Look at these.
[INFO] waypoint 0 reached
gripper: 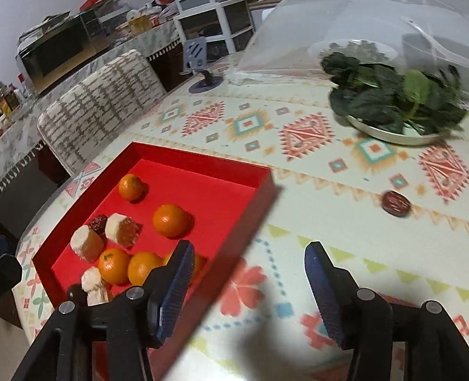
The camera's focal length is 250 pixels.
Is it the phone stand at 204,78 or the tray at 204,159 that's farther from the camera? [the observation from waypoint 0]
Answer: the phone stand
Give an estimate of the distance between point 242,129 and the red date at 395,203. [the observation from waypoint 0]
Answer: 9.2 in
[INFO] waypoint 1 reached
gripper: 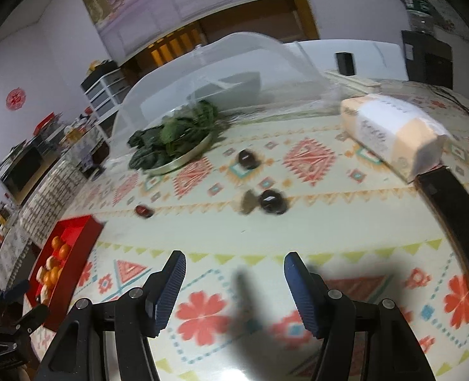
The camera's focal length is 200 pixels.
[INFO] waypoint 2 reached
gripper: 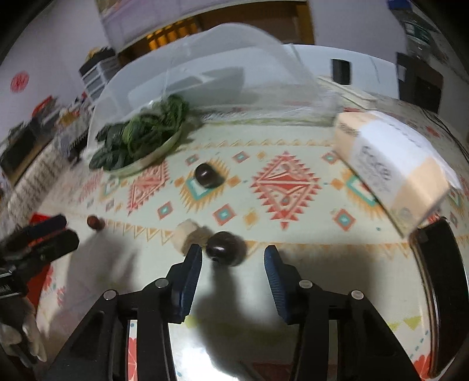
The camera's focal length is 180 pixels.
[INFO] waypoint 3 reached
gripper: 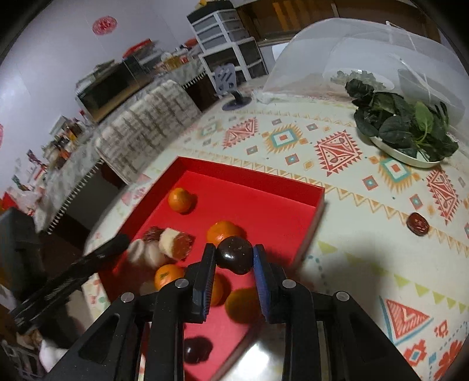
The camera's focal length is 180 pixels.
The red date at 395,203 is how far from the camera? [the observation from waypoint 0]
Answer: 7.1 in
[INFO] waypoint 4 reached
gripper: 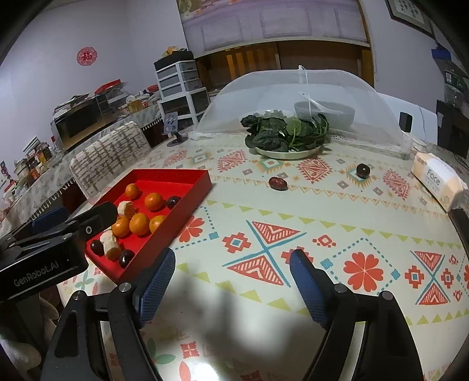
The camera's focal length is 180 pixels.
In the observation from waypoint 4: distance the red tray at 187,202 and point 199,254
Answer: 3.4 in
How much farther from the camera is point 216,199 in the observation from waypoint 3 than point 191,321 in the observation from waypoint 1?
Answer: 3.8 in
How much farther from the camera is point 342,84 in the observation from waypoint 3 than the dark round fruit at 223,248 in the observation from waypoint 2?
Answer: 5.3 in
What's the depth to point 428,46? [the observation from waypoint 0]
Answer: 11.3 in
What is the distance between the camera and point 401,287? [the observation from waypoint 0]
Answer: 5.8 in
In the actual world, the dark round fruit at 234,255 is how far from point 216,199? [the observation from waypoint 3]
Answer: 5.1 in
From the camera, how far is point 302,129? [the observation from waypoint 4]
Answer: 13.2 in
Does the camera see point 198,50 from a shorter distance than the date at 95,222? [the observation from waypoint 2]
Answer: no
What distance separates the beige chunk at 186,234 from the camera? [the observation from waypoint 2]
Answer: 5.3 in
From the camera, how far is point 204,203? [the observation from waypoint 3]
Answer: 9.6 in
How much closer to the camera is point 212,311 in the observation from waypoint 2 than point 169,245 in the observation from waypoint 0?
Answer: 4.8 in
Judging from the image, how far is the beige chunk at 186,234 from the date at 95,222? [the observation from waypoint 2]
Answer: 6.2 in
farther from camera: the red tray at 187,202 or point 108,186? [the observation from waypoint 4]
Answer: point 108,186
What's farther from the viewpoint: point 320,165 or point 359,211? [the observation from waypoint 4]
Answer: point 320,165
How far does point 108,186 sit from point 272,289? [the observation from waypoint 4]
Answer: 20.7 in
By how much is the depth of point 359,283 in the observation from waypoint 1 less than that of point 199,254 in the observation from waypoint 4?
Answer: 4.0 in
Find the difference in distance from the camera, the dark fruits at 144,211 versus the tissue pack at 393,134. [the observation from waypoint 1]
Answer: 4.5 in
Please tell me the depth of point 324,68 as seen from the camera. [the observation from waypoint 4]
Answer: 38.8 in
